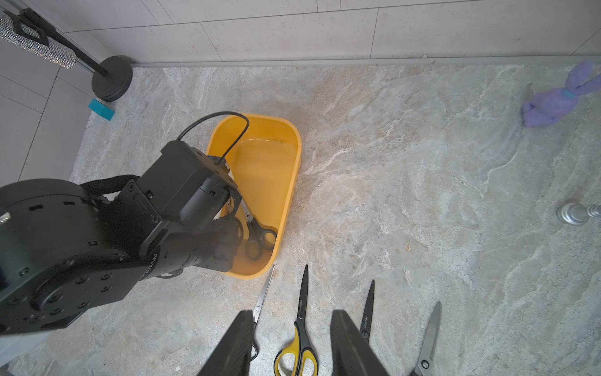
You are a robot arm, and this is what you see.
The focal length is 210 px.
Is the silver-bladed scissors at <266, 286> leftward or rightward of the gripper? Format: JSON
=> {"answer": "left"}
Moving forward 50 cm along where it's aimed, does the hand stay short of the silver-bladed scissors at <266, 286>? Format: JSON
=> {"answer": false}
